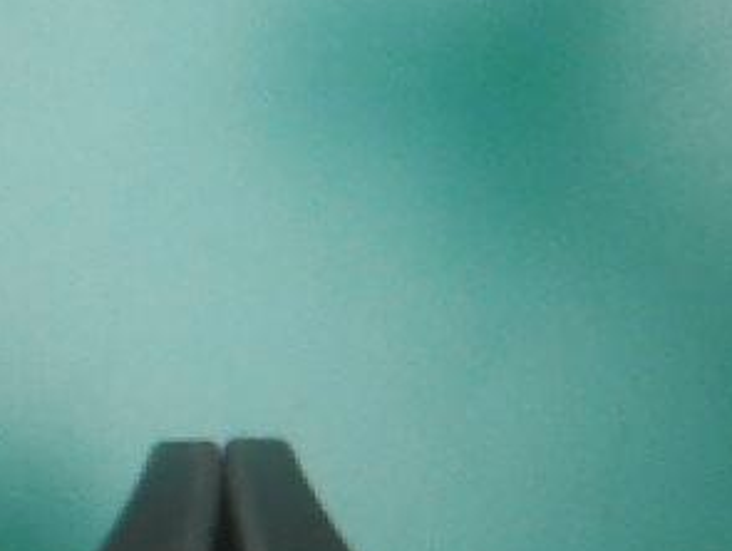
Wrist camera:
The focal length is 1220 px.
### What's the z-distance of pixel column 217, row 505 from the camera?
4.0 in.

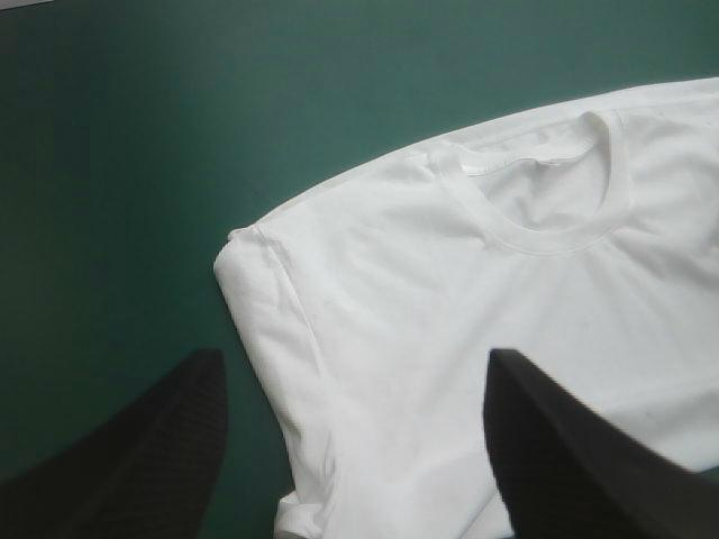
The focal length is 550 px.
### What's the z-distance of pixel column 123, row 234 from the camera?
17.1 in.

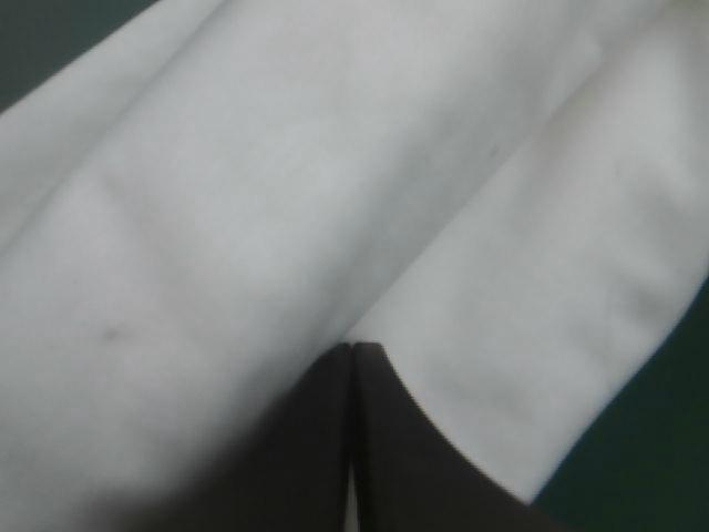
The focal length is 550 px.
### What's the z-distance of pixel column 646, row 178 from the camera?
5.4 in.

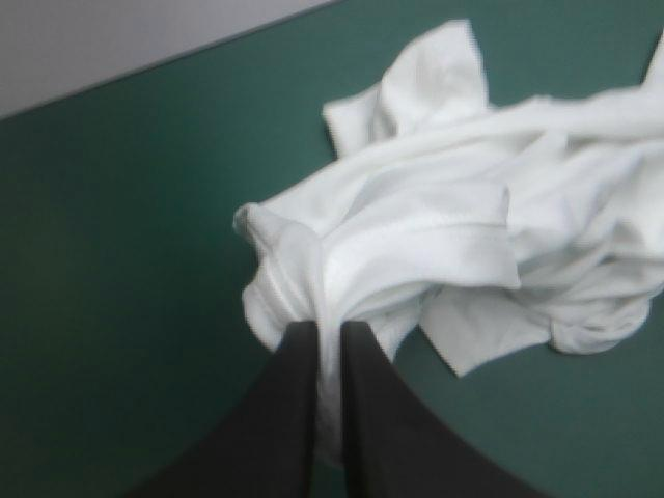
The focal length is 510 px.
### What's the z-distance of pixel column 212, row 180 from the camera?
13.8 in.

